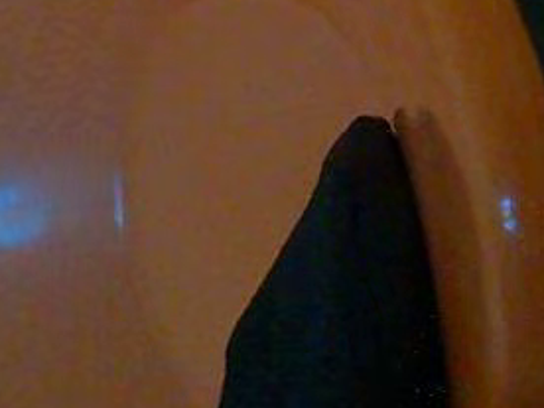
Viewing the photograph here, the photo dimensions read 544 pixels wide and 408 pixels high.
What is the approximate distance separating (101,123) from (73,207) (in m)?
0.025

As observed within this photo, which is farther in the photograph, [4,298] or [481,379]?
[4,298]

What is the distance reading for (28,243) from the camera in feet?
0.665

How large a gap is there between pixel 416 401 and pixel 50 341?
150 millimetres

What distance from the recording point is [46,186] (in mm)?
197

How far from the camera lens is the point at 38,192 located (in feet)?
0.653

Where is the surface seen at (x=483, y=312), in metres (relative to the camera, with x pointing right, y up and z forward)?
(0.017, -0.008, 0.062)

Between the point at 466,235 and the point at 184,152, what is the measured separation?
10.1 cm

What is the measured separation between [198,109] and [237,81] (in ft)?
0.057

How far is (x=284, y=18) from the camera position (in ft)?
0.390

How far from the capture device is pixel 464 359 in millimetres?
65

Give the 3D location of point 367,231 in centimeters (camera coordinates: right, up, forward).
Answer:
(0.9, -0.2, 7.1)

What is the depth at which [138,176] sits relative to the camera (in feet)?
0.587

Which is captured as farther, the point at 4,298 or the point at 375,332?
the point at 4,298

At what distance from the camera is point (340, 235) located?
0.071 m

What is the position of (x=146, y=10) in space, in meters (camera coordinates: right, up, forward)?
(-0.024, 0.038, 0.153)

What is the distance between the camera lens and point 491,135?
0.059m

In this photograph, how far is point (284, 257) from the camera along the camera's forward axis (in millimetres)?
76
